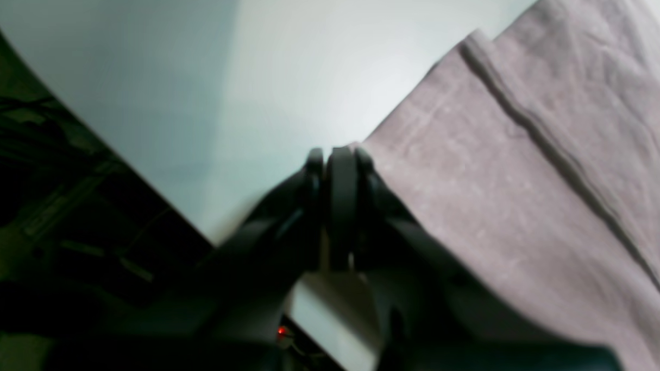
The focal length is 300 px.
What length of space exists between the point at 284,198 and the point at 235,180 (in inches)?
2.64

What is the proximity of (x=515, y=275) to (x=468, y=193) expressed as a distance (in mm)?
54

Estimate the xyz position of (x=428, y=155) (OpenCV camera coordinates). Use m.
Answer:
(0.056, -0.017, 0.169)

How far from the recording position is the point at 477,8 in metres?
0.190

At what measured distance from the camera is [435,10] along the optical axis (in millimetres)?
185

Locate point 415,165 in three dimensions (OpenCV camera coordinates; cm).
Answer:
(4.8, -1.1, 16.6)

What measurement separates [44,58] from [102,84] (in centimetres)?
3.0

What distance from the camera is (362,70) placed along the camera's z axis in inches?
6.68

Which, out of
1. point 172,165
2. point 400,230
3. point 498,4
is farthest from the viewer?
point 498,4

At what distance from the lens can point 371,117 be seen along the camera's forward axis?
0.544 feet

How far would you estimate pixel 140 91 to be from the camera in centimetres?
14.7

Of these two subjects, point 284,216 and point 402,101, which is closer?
point 284,216

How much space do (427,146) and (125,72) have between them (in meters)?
0.164

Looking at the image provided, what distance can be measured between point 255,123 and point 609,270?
0.227 m

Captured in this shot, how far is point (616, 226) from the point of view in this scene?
7.20 inches

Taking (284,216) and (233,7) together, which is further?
(233,7)

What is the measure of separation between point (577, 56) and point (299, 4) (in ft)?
0.621

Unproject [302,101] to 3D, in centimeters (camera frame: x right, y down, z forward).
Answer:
(-1.5, -4.6, 16.1)

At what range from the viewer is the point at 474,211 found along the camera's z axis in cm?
16.8

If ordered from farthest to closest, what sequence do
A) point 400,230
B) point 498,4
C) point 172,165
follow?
point 498,4 > point 172,165 > point 400,230

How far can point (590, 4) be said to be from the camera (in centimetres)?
20.7

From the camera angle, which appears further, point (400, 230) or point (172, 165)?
point (172, 165)

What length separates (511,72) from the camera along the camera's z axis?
18.6 centimetres
